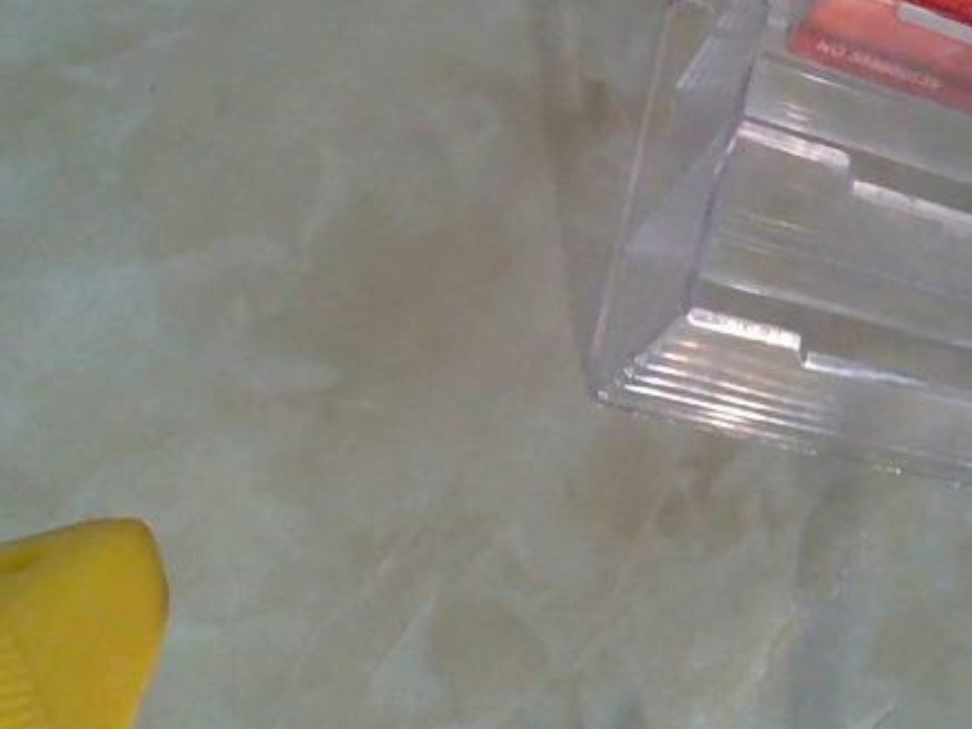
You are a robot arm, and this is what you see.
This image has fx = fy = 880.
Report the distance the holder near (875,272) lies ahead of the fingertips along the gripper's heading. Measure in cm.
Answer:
Around 11.7 centimeters.
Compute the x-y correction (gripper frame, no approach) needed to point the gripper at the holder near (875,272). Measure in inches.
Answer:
2.6 inches to the right, 1.0 inches down.
